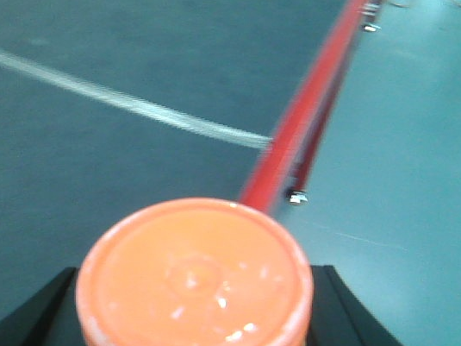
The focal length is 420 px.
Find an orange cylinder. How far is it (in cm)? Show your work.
Location: (195, 286)
Endpoints: (76, 298), (311, 298)
Size in pixels = 311 - 76 = 235 px
True size ≈ 4.6 cm
Depth = focal length * true size / size in pixels = 420 * 4.6 / 235 = 8.2 cm
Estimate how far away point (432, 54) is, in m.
2.208
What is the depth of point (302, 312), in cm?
8.1
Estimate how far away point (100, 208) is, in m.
0.485
